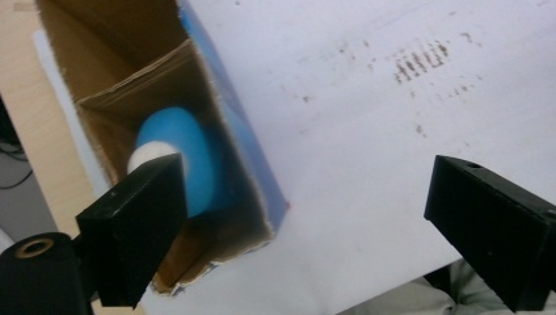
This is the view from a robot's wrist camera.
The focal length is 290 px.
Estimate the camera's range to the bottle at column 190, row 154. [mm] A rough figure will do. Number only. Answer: 199
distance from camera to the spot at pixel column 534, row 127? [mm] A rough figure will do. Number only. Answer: 341
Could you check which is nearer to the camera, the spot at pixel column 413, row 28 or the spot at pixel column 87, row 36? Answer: spot at pixel column 87, row 36
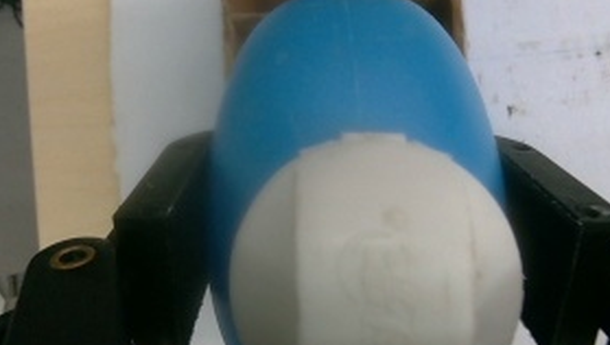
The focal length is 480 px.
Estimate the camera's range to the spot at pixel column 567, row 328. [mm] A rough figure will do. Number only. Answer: 78
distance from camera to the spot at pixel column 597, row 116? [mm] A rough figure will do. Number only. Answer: 347
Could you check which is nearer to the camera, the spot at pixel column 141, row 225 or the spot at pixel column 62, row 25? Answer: spot at pixel column 141, row 225
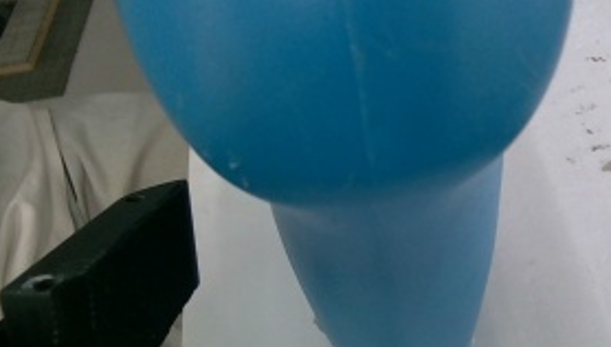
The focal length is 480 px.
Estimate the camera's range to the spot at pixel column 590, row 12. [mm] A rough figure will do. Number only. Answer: 238
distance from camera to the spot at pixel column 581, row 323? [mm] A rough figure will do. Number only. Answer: 161
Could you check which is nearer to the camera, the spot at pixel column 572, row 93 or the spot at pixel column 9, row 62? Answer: spot at pixel column 572, row 93
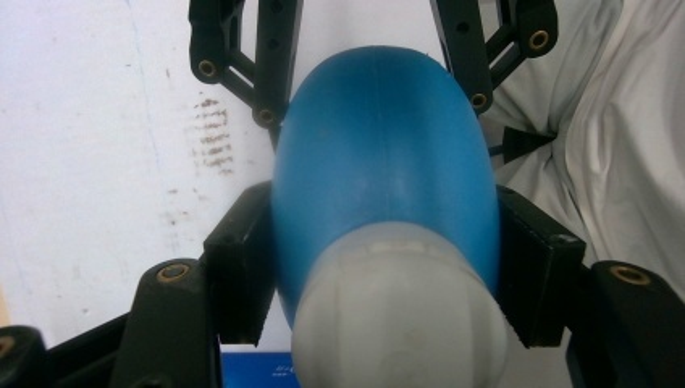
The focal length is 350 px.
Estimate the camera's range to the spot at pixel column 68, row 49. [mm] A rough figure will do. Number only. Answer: 331
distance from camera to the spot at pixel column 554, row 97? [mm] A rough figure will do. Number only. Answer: 432
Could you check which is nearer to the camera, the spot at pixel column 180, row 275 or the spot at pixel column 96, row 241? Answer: spot at pixel column 180, row 275
